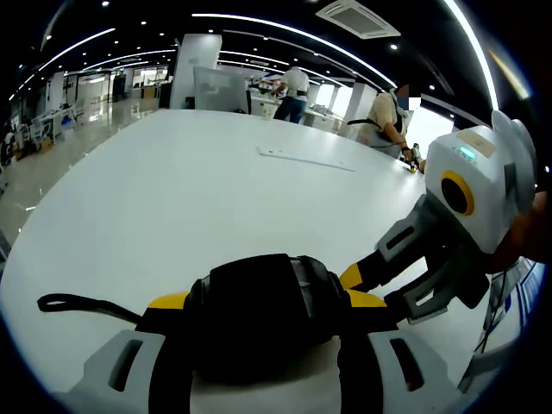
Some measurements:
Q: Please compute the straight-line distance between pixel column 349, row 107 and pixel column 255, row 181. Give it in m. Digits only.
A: 6.388
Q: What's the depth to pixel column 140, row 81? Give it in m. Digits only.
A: 3.035
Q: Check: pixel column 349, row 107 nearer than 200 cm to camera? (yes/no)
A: no
